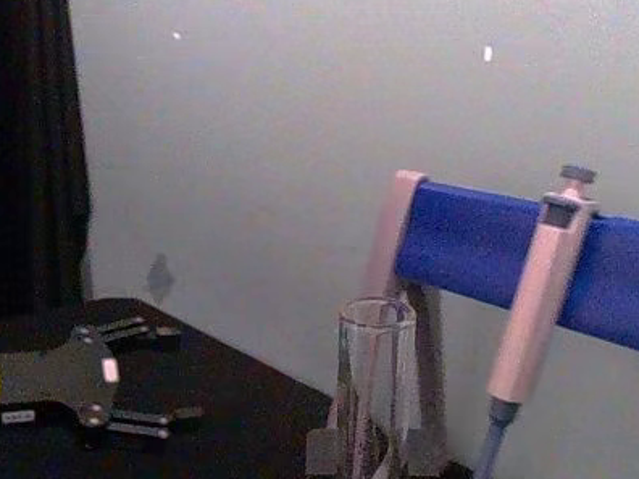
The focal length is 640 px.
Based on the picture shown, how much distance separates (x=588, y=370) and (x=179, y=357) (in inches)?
18.94

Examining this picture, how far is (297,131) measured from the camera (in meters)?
0.677

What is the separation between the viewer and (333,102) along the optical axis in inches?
25.00

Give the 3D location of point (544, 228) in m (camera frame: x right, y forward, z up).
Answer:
(0.123, 0.344, 0.006)

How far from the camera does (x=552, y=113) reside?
479 millimetres

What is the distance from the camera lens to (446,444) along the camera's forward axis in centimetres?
58.5

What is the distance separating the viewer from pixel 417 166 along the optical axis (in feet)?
1.889

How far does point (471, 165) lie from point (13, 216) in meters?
0.782

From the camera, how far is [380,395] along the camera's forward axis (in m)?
0.136

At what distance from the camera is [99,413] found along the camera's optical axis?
398mm

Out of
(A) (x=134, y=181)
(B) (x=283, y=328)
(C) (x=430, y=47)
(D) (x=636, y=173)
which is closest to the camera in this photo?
(D) (x=636, y=173)

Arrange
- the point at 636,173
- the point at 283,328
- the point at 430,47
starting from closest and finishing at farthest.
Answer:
the point at 636,173, the point at 430,47, the point at 283,328

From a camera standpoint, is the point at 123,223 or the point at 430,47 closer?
the point at 430,47

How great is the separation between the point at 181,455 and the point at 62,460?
101mm

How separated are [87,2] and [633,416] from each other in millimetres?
879

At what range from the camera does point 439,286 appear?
1.398 feet

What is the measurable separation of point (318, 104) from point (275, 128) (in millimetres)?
72

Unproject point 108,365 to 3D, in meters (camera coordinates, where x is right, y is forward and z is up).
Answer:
(-0.142, 0.431, -0.085)

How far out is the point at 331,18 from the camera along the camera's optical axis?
618 millimetres

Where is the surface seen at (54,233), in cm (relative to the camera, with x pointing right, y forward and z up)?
(-42.0, 101.7, 1.0)

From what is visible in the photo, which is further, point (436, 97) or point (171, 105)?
point (171, 105)

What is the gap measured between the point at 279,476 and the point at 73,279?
642 millimetres

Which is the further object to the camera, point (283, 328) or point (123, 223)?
point (123, 223)
